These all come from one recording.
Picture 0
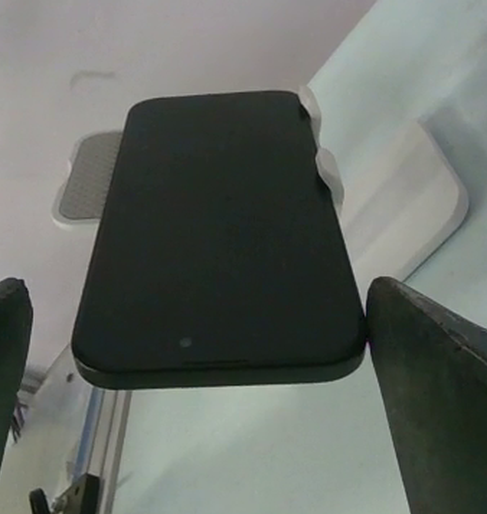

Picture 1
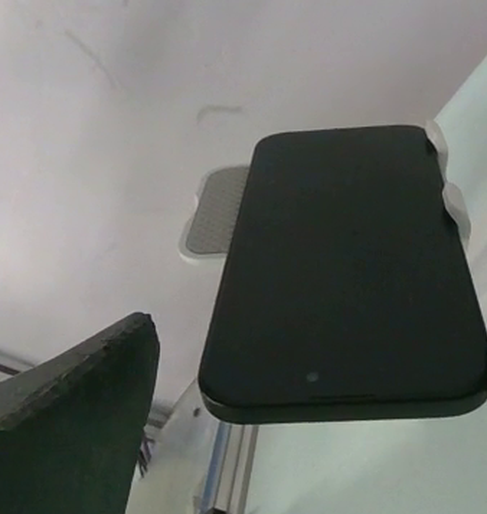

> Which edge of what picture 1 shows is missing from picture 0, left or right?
left
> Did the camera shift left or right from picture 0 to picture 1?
left
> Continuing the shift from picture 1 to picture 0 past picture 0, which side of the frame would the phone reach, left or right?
left
